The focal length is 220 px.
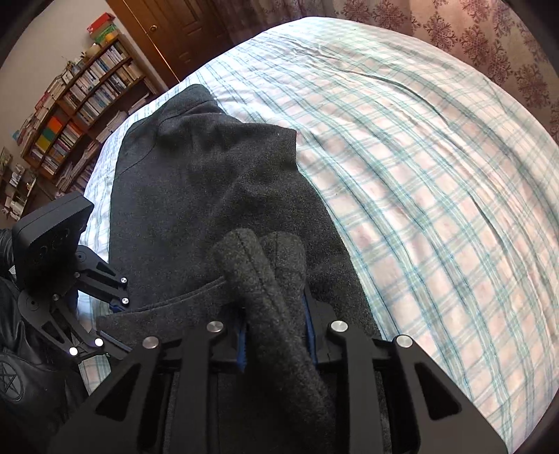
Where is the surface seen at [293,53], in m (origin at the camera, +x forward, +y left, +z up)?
(0.342, -0.035, 0.376)

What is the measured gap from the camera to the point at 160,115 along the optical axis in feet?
0.978

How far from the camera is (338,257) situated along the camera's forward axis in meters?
0.144

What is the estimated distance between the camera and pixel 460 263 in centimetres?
13.0

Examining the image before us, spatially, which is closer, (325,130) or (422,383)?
(422,383)

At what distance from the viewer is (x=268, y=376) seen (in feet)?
0.236

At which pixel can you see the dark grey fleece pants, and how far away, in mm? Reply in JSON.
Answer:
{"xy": [209, 182], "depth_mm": 212}

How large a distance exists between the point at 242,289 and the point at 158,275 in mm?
142

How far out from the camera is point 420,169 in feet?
0.574

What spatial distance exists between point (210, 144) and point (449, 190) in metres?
0.265

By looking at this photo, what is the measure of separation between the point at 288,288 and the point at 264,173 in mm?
124

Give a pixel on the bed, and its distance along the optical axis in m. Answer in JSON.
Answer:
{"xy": [436, 174], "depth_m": 0.167}

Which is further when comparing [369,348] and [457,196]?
[457,196]

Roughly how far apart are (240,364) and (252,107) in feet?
1.098

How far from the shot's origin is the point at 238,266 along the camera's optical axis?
9.4 centimetres

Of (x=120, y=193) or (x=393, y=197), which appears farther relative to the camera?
(x=120, y=193)

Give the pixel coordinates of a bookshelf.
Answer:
(70, 115)

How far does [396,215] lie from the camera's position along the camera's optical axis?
16.7 cm

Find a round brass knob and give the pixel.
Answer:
[153,28]

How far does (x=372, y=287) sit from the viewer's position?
0.149 meters

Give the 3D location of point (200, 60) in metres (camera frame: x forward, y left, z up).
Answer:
(1.472, 0.734, 1.629)
